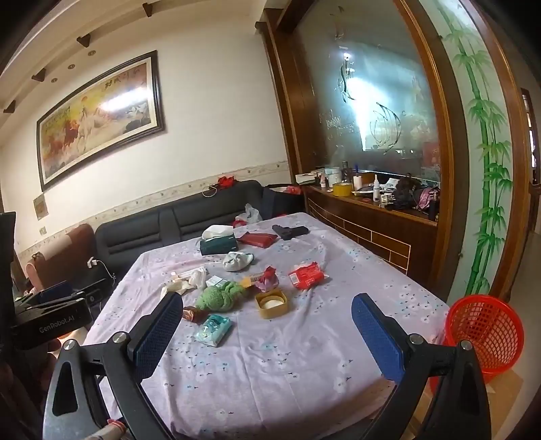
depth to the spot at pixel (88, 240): 1.575 m
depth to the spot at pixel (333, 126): 1.138 m
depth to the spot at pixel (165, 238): 1.695 m
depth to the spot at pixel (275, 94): 1.571 m
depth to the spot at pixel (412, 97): 0.509 m
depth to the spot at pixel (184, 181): 1.882 m
